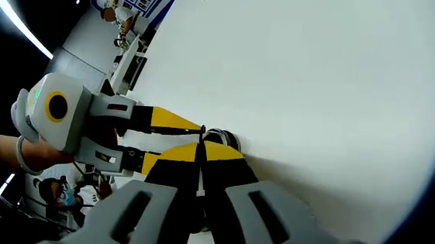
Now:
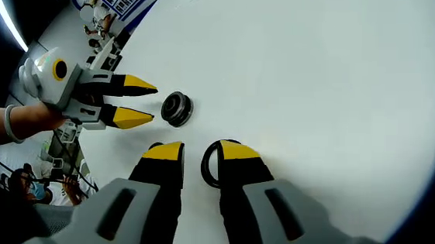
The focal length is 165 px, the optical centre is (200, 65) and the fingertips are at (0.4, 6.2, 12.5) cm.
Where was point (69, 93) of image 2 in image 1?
[77, 132]
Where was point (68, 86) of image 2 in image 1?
[74, 125]
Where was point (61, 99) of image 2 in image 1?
[67, 144]
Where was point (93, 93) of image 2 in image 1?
[112, 126]
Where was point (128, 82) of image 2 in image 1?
[156, 121]
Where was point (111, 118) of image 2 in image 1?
[138, 168]
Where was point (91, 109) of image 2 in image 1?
[110, 154]
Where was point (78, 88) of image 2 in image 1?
[91, 122]
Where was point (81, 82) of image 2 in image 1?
[93, 114]
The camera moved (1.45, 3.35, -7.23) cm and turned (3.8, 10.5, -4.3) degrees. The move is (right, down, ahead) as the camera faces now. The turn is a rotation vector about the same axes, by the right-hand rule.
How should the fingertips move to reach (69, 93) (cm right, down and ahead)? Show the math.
Same point in image 1: (77, 132)
Lens distortion: too large to triangulate
Depth by eye ≈ 17.0 cm
Right of the camera ≈ -18.0 cm
Down from the camera ≈ 3.8 cm
From the fingertips = (right, down, depth) - fingertips = (-18.0, 3.8, 17.0) - (0.4, 6.2, 12.5) = (-18.4, -2.4, 4.5) cm
Would the fingertips close on that exact spot? no
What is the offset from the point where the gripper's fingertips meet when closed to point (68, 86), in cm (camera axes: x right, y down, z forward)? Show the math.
Same point in image 1: (74, 125)
Lens distortion: too large to triangulate
Depth by eye ≈ 16.6 cm
Right of the camera ≈ -17.7 cm
Down from the camera ≈ 2.8 cm
From the fingertips = (right, down, depth) - fingertips = (-17.7, 2.8, 16.6) - (0.4, 6.2, 12.5) = (-18.1, -3.4, 4.1) cm
Would the fingertips close on that exact spot? no
